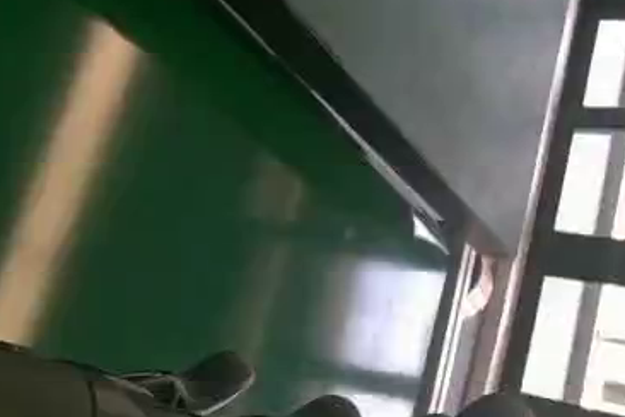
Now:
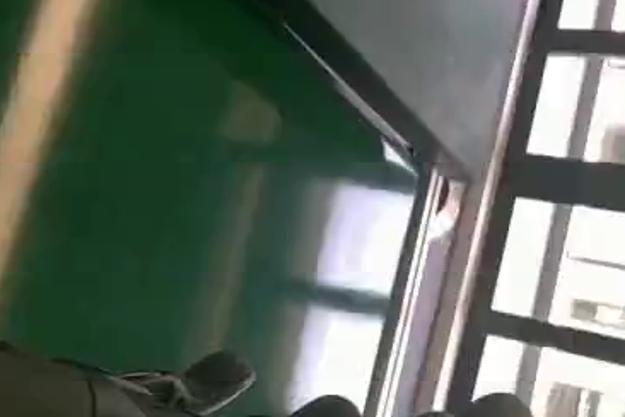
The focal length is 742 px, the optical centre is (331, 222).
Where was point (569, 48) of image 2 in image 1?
[594, 126]
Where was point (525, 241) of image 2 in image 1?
[554, 321]
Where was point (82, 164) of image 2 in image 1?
[98, 232]
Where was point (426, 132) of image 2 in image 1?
[459, 204]
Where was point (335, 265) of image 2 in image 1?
[361, 344]
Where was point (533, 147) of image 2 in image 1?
[561, 225]
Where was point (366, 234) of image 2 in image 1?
[392, 312]
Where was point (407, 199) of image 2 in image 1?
[436, 275]
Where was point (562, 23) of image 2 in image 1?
[587, 101]
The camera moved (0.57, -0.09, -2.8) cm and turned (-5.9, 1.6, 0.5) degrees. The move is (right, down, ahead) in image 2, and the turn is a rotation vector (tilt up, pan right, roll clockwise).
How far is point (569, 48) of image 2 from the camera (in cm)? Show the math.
Same point in image 1: (594, 126)
Lens distortion: small
Corrected for the turn = (594, 126) rotated by (5.9, -1.6, -0.5) degrees = (574, 46)
Disparity in x = 574 - 569 = 5 px, too small to triangulate
Depth ≈ 322.7 cm
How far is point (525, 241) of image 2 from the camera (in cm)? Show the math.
Same point in image 1: (554, 321)
Lens distortion: small
Corrected for the turn = (554, 321) rotated by (5.9, -1.6, -0.5) degrees = (530, 242)
Disparity in x = 530 - 525 = 5 px, too small to triangulate
Depth ≈ 308.2 cm
